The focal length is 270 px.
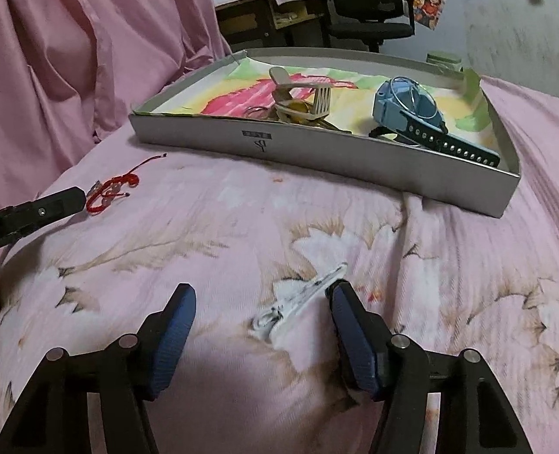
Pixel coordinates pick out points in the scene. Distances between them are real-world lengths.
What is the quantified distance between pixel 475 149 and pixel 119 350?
0.727 ft

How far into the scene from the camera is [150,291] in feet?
0.372

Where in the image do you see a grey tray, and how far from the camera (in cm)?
[346, 153], 15.8 cm

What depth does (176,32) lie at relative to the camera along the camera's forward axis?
66.5cm

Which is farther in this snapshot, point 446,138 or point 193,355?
point 446,138

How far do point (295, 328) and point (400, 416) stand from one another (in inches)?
2.61

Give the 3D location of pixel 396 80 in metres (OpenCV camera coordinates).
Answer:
(0.099, -0.119, 0.180)

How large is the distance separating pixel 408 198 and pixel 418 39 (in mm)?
2033

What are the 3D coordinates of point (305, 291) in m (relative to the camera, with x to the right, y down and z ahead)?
(0.012, 0.030, 0.120)

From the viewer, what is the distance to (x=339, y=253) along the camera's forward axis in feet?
0.435

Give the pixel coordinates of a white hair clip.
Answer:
(296, 301)

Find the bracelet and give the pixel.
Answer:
(112,191)

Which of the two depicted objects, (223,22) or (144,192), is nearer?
(144,192)

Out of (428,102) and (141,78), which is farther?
(141,78)

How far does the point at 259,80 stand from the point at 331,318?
327 millimetres

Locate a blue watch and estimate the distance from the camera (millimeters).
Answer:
(407,106), 173 millimeters

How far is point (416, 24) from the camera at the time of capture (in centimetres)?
129.4

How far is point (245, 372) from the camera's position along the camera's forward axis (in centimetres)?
9.2

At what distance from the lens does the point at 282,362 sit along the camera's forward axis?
9.5cm

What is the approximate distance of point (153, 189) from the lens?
17.7cm

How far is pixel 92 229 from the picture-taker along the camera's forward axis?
0.487 feet
